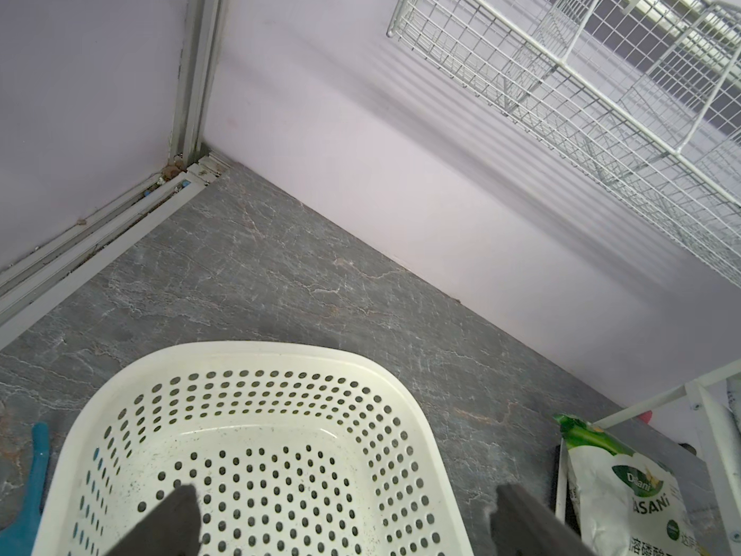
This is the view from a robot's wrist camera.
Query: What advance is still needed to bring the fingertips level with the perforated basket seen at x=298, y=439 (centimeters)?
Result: 17.1 cm
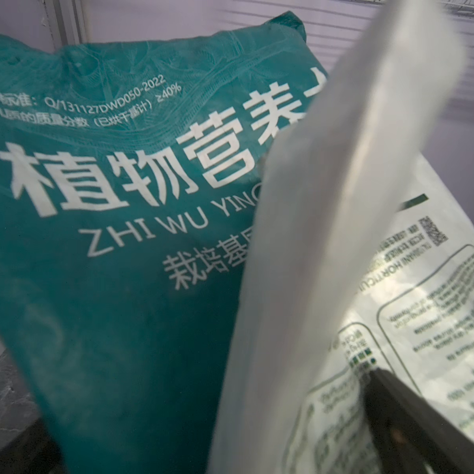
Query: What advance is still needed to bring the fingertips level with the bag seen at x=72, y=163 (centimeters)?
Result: 3.8 cm
